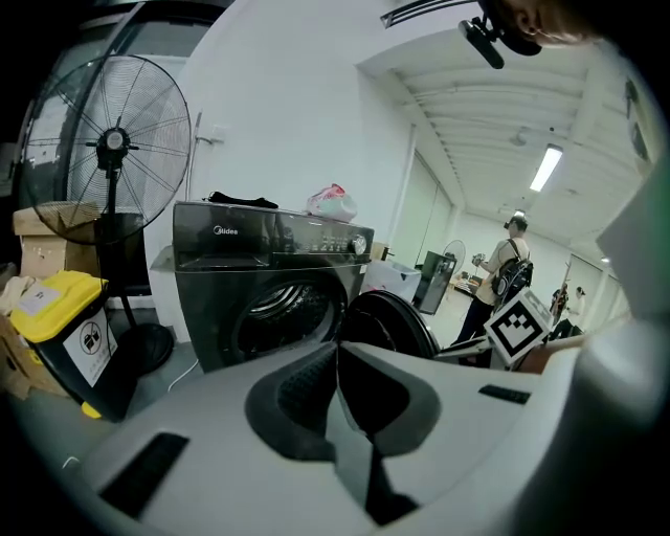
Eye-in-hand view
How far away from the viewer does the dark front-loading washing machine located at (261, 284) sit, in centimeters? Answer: The depth is 35.9 cm.
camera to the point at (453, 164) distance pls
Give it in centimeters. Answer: That's 244.7 cm.
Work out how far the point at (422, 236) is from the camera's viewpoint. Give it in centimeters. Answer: About 293.9 cm.
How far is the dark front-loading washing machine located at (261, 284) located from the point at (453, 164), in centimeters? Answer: ~394.9 cm
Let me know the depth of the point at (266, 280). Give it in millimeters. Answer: It's about 363 mm away.
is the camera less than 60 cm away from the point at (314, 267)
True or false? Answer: True.
